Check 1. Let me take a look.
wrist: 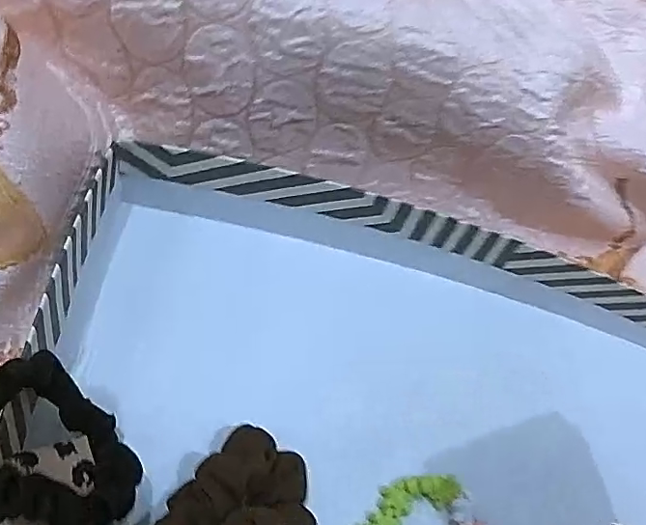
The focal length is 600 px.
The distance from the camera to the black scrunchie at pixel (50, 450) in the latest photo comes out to 6.0in.
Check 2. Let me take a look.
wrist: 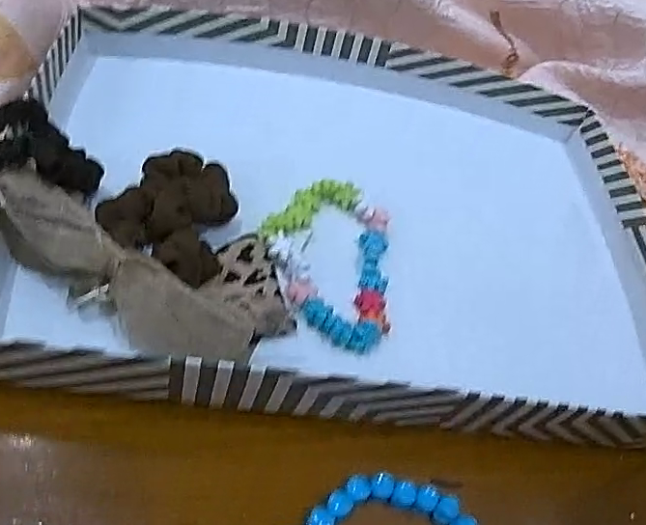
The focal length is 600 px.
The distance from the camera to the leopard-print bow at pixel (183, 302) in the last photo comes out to 7.7in.
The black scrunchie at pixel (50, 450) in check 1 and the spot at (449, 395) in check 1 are 6.4in apart.
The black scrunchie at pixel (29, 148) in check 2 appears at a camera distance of 7.9in.
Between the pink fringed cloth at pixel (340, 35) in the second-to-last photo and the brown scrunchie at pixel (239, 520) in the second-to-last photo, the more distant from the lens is the pink fringed cloth.
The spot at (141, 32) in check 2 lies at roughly 12.6in from the camera.
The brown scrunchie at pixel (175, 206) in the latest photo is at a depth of 9.2in.
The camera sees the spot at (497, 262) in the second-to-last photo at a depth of 10.7in.
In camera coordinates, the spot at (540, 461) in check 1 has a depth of 9.5in.
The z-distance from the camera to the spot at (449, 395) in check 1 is 9.6in.
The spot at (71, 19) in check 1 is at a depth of 8.4in.
